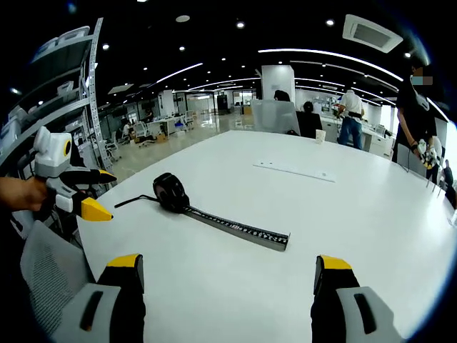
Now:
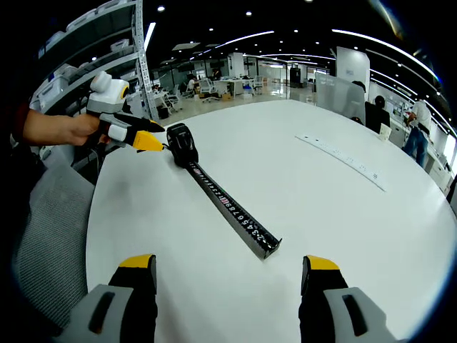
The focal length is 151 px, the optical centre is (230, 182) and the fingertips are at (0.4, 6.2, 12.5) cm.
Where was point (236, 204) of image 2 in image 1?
[246, 226]
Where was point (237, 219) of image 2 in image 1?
[253, 235]
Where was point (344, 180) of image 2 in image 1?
[304, 186]
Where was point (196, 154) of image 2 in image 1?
[187, 199]
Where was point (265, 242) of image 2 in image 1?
[280, 240]
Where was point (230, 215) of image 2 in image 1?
[247, 234]
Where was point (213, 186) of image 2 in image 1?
[219, 220]
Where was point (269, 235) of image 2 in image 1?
[280, 235]
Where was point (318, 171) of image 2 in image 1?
[283, 186]
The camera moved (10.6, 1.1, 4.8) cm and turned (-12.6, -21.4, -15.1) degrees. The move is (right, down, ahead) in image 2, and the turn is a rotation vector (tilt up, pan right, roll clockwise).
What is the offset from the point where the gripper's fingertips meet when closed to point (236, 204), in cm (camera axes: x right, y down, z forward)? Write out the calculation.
Same point in image 1: (246, 226)
Lens distortion: small
Without the rotation = (246, 226) rotated by (12.6, 21.4, 15.1) degrees = (297, 205)
Shift in x = 297 - 236 = 61 px
Pixels from centre = 297 - 230 = 67 px
Depth = (focal length · move right - pixels from centre · move ahead) / shift = (151 · 10.6 - 67 · 4.8) / 61 = (1600.6 - 321.6) / 61 = 1279 / 61 = 21.0 cm
Right of the camera = (x - centre x) · depth / focal length = (236 - 230) · 21.0 / 151 = 0.8 cm
Down from the camera = (y - centre y) · depth / focal length = (204 - 182) · 21.0 / 151 = 3.1 cm
Offset = (right, down, depth) - fingertips = (0.8, 3.1, 21.0) - (0.4, 6.2, 12.5) = (0.4, -3.1, 8.5) cm
Between the fingers? no
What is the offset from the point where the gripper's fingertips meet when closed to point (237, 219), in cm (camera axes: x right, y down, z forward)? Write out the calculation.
Same point in image 1: (253, 235)
Lens distortion: small
Without the rotation = (253, 235) rotated by (12.6, 21.4, 15.1) degrees = (301, 216)
Shift in x = 301 - 237 = 64 px
Pixels from centre = 301 - 230 = 71 px
Depth = (focal length · move right - pixels from centre · move ahead) / shift = (151 · 10.6 - 71 · 4.8) / 64 = (1600.6 - 340.8) / 64 = 1259.8 / 64 = 19.7 cm
Right of the camera = (x - centre x) · depth / focal length = (237 - 230) · 19.7 / 151 = 0.9 cm
Down from the camera = (y - centre y) · depth / focal length = (219 - 182) · 19.7 / 151 = 4.8 cm
Offset = (right, down, depth) - fingertips = (0.9, 4.8, 19.7) - (0.4, 6.2, 12.5) = (0.5, -1.4, 7.2) cm
Between the fingers? no
